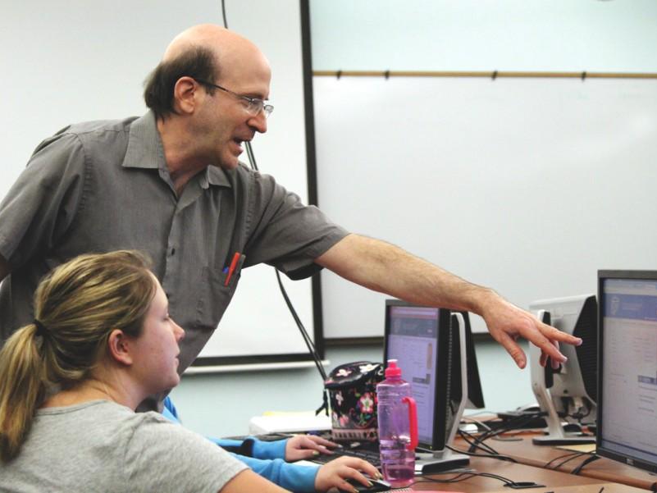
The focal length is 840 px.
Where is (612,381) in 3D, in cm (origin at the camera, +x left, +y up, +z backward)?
(-62, -30, -185)

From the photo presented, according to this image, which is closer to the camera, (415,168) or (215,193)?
(215,193)

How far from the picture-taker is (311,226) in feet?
7.03

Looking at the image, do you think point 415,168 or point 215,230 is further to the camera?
point 415,168

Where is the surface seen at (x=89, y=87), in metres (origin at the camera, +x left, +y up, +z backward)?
(1.06, 0.71, -3.71)

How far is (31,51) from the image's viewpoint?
368 centimetres

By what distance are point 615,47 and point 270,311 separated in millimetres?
2231

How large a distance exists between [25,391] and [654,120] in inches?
148

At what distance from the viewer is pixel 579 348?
255cm

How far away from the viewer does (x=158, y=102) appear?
1990 millimetres

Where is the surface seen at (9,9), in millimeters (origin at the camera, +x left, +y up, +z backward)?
(1402, 1041, -3676)

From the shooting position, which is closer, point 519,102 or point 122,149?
point 122,149

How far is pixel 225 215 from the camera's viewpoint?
2071 millimetres

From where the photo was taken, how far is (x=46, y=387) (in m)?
1.29

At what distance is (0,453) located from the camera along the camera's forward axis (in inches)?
48.0

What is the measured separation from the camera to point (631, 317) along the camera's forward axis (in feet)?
5.85

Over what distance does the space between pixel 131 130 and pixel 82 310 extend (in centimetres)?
71

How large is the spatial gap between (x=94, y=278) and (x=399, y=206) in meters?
2.77

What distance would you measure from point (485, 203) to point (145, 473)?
3.13 meters

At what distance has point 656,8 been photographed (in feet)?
14.3

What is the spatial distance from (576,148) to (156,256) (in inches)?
113
